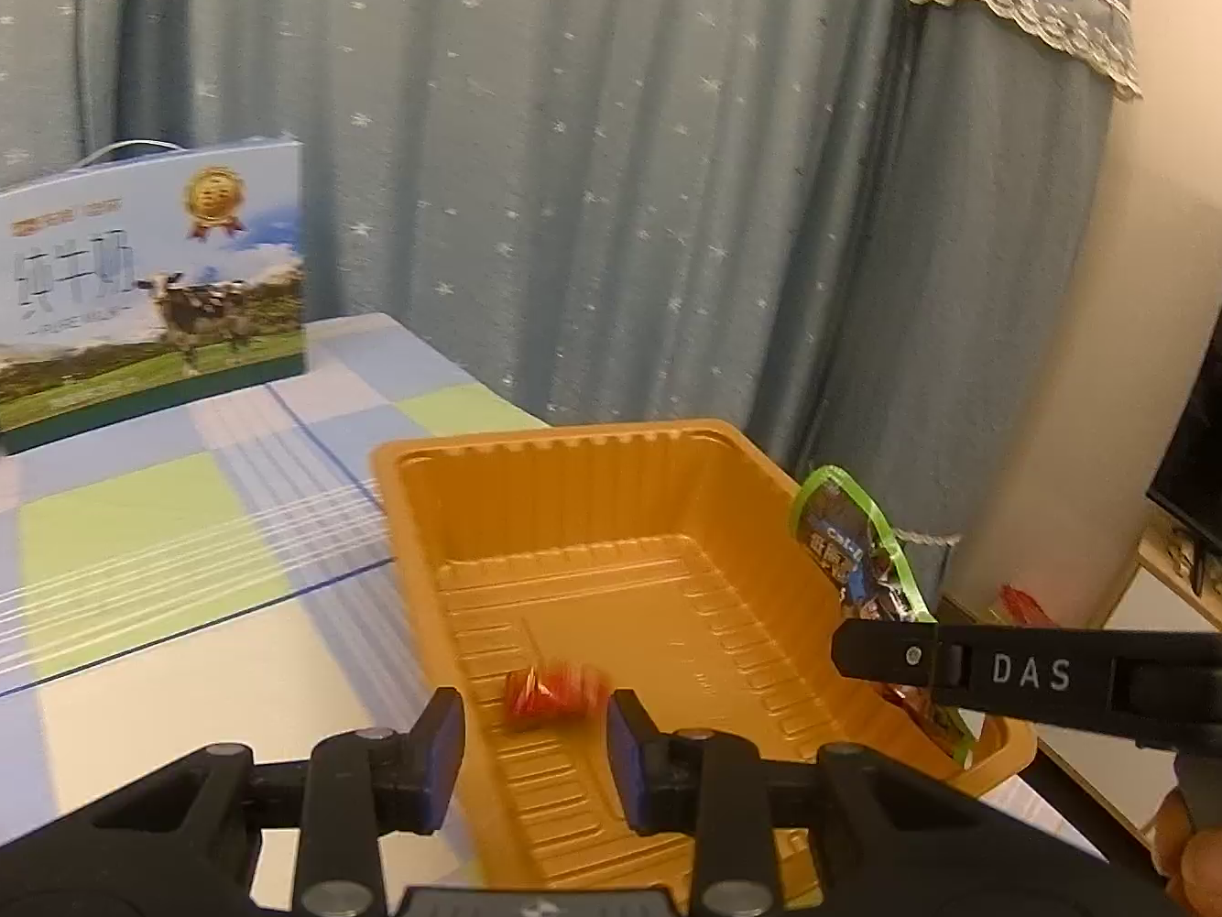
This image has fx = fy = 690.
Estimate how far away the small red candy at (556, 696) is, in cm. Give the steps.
Real size ≈ 2.7 cm
Edge pixels: (551, 662), (560, 724)
Size in the image = sqrt((560 - 551)^2 + (724 - 662)^2) = 63 px
Depth = focal length * real size / size in the image = 690 * 2.7 / 63 = 29.6 cm
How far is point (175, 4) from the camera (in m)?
0.442
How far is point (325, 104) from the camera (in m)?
0.597
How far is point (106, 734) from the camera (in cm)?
25.0
